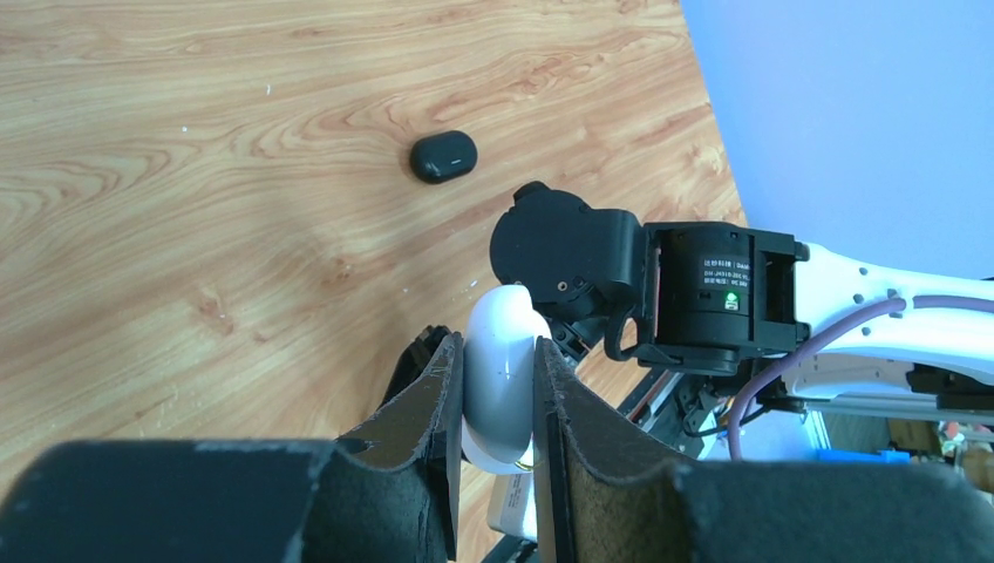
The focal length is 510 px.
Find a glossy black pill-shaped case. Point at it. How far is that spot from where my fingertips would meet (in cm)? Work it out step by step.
Where the fingertips would meet: pixel (501, 346), depth ≈ 14.9 cm
Glossy black pill-shaped case: pixel (443, 153), depth ≈ 42.0 cm
Forward = object depth − fingertip depth = 42.0 − 14.9 = 27.1 cm
Right of the fingertips ≈ -5.0 cm
Down from the fingertips ≈ -12.8 cm
Straight-line distance = √(forward² + right² + down²) = √(27.1² + (-5.0)² + (-12.8)²) = 30.4 cm
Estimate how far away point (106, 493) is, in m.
0.032
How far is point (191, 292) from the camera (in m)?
0.310
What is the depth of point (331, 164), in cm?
37.9
